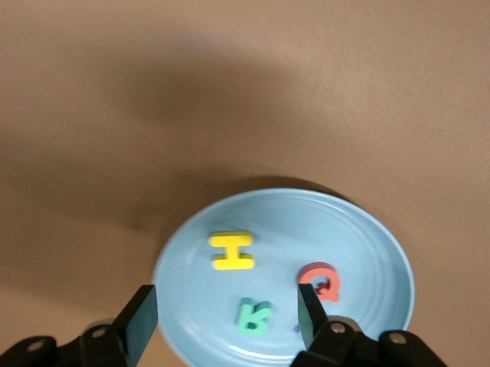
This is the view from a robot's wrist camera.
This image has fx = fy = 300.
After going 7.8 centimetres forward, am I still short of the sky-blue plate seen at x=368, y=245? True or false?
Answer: false
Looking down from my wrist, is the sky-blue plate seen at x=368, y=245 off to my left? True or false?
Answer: false
